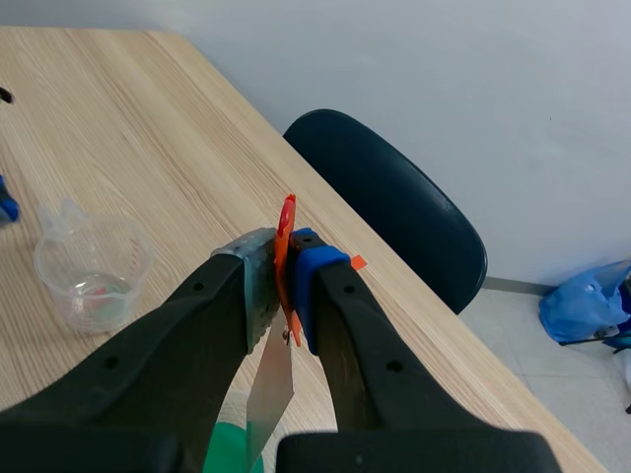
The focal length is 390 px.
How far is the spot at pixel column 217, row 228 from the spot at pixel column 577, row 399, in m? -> Estimated: 1.666 m.
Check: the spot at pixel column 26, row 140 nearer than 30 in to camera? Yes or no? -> yes
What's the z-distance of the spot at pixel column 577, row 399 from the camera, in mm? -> It's 1512 mm away.
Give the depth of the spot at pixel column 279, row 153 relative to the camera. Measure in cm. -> 66.6 cm from the camera.
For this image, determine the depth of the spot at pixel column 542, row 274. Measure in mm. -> Somewhere near 1664 mm.
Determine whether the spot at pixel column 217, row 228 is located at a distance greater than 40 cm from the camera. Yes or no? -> yes
